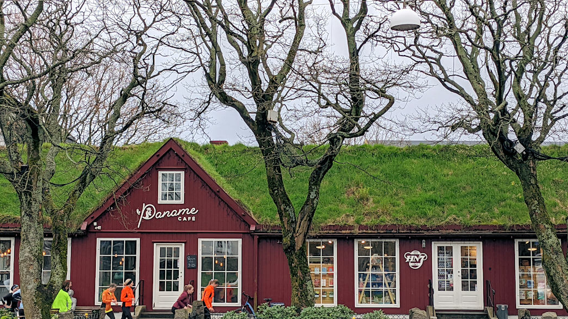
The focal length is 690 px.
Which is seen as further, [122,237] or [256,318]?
[122,237]

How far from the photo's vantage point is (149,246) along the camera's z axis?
23213 mm

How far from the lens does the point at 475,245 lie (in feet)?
75.0

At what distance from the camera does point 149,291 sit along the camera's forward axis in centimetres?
2283

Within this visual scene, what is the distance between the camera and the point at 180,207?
77.0 ft

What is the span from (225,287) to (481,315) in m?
8.32

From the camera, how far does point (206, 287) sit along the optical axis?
2124 centimetres

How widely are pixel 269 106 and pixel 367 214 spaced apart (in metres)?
6.67

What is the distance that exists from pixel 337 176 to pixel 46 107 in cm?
1048

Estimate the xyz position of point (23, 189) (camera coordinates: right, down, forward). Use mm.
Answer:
(-6685, 765, 17510)

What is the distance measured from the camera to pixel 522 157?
1878 cm

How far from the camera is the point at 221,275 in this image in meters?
23.1

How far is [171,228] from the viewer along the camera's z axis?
2333 centimetres

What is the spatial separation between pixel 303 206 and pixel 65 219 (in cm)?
685

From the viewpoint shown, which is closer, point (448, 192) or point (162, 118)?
point (162, 118)

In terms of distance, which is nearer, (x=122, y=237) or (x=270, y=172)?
(x=270, y=172)

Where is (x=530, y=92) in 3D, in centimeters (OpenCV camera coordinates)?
(652, -179, 1836)

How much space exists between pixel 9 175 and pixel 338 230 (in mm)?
10295

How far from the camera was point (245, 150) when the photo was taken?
26.0 meters

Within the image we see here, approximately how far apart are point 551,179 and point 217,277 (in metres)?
12.1

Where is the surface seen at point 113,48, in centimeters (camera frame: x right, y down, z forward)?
(-459, -299, 1851)
